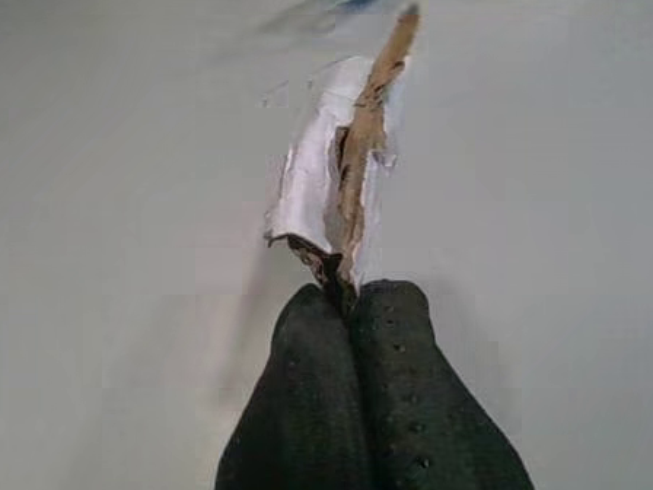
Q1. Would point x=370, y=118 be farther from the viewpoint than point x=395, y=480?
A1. Yes

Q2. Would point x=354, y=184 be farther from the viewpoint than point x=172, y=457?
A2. No

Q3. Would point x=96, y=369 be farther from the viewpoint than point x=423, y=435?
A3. Yes

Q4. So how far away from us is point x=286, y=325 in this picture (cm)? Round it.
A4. 8 centimetres

